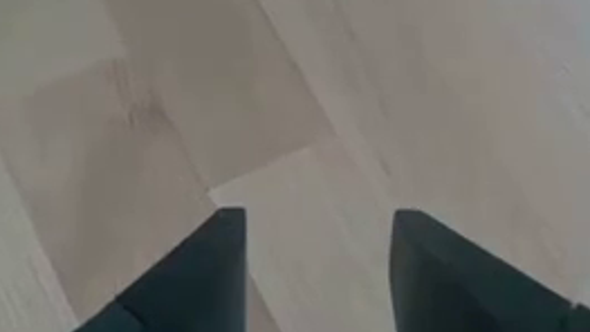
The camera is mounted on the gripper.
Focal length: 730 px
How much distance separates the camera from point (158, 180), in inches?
About 8.0 in.
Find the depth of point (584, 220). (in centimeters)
About 24.5 cm.
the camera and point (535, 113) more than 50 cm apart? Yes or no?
No.
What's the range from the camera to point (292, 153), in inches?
About 8.6 in.
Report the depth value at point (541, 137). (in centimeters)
About 25.3 cm.
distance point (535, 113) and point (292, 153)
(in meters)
About 0.092 m.
